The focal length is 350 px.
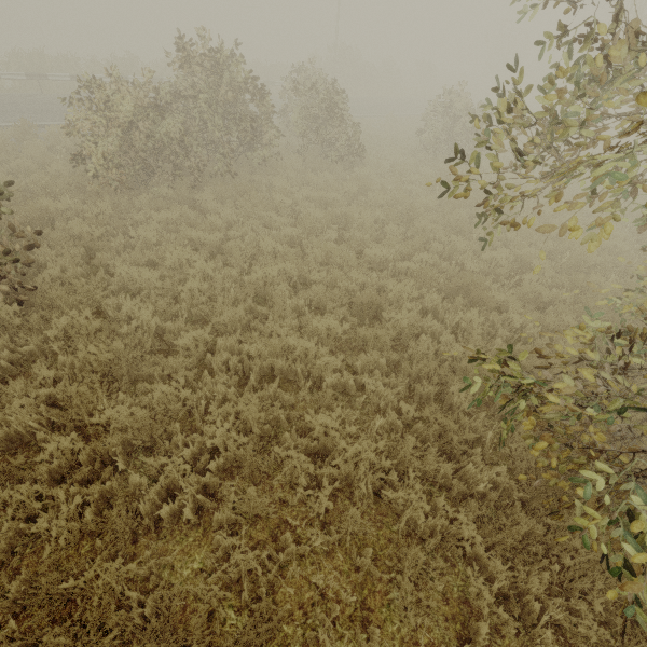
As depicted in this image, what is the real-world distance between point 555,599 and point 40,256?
9558mm

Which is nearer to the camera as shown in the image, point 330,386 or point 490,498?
point 490,498

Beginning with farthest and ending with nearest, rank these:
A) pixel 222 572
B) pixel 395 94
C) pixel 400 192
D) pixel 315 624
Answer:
pixel 395 94, pixel 400 192, pixel 222 572, pixel 315 624

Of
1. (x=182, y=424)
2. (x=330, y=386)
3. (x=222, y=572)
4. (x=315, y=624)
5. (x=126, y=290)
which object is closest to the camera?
(x=315, y=624)

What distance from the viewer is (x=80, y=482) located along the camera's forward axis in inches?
147

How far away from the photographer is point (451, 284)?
23.6ft

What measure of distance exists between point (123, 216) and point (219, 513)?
7.74m

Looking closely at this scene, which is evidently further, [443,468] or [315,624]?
[443,468]

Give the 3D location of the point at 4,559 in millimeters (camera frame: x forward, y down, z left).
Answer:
(3167, 2199, 2975)

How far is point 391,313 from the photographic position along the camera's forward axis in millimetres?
5964

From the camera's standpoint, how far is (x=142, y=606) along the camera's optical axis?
3.06 meters

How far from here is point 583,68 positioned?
3.50m

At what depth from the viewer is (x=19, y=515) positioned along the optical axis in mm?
3328

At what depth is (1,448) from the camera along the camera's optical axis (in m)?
3.91

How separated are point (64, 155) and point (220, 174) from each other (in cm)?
505

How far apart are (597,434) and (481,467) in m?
1.47

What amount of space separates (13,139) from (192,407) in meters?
14.5

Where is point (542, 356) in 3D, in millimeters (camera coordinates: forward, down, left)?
(3535, 337, -2241)

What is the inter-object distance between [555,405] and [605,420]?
0.34 metres

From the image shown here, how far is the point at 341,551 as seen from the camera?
11.6ft

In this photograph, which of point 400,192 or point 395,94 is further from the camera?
point 395,94

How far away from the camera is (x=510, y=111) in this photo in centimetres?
314
